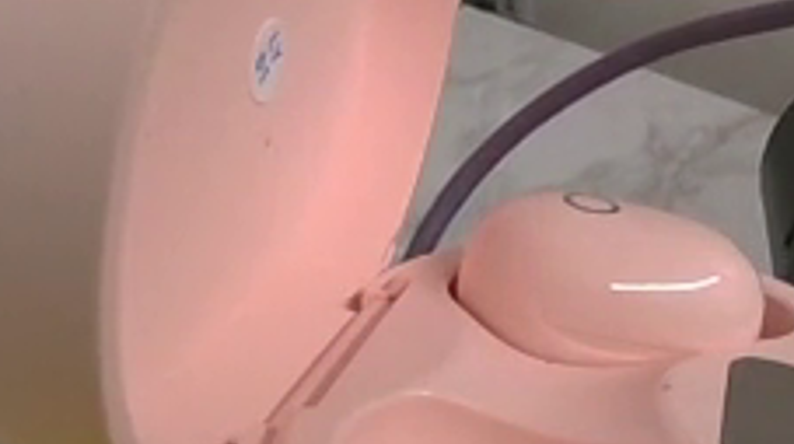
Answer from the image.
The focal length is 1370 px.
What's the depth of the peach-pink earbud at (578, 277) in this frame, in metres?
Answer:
0.091
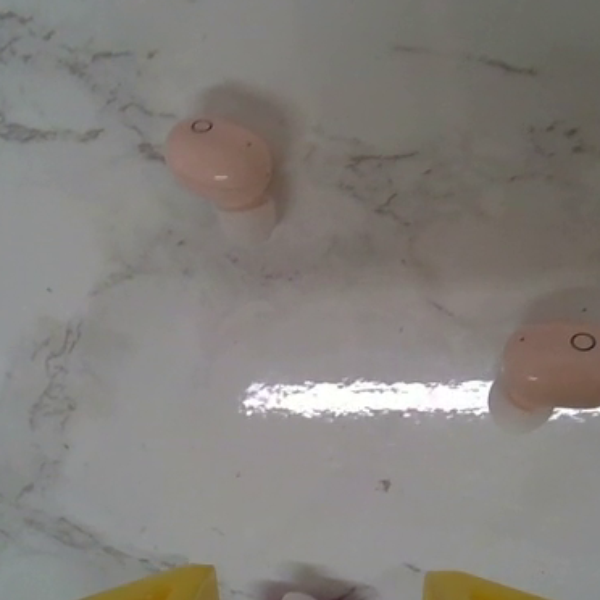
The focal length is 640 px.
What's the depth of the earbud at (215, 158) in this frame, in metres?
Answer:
0.119
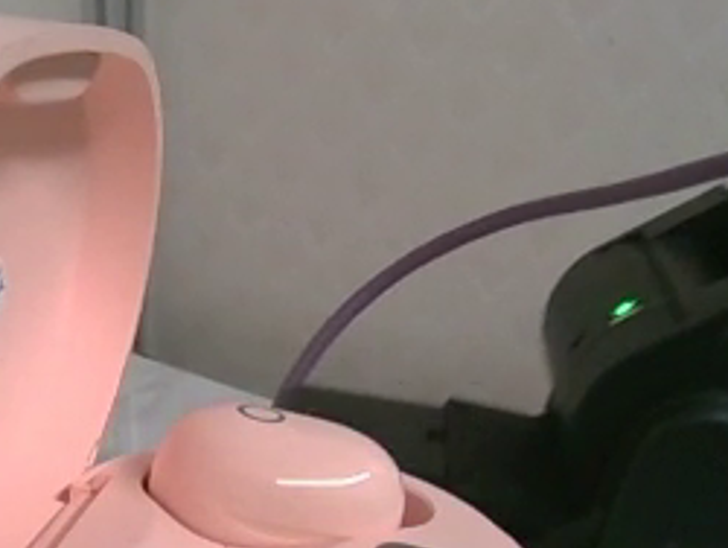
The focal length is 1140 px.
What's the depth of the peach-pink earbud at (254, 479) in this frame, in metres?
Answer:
0.088
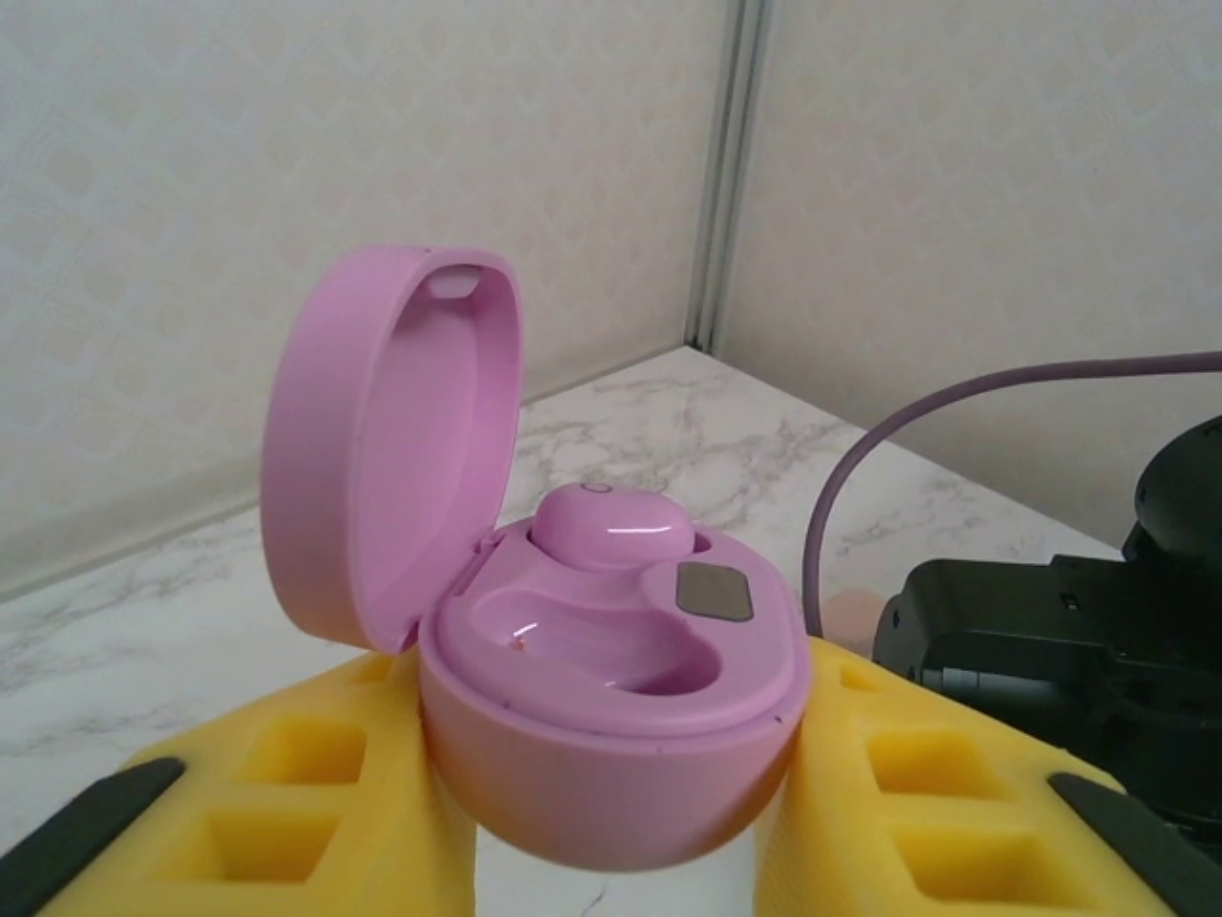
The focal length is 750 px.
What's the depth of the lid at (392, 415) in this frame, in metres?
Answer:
0.091
